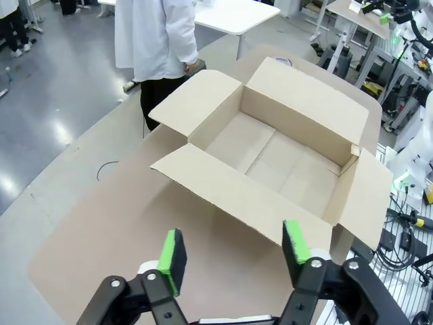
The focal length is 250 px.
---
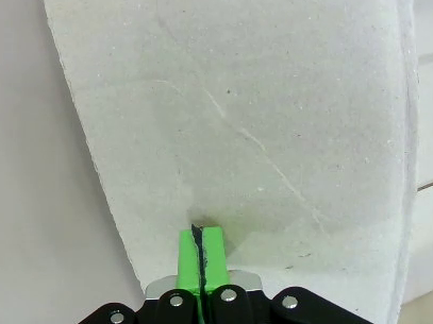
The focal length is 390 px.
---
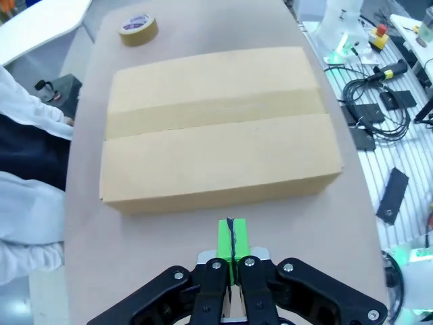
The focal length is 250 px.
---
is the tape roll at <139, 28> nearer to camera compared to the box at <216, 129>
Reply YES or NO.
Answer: NO
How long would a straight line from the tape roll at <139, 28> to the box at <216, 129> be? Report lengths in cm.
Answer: 42 cm
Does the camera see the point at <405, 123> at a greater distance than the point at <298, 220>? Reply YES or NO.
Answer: YES
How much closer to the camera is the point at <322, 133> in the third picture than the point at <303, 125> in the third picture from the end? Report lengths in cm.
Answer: 29 cm
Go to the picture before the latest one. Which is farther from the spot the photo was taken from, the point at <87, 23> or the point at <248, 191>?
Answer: the point at <248, 191>
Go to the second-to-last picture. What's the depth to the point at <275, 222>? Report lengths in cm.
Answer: 15 cm
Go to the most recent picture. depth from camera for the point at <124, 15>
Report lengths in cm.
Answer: 67 cm
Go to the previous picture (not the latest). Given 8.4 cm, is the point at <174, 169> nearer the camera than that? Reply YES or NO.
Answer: NO
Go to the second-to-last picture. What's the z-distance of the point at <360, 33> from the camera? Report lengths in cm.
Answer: 12 cm
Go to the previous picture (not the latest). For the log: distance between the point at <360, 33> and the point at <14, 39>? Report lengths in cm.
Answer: 16 cm
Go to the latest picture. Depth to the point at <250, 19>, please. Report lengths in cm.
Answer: 60 cm
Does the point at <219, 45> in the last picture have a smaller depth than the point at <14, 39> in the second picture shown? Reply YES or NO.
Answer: NO
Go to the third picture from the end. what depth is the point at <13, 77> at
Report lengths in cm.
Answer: 217 cm
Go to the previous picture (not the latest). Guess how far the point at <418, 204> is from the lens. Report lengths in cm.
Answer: 25 cm
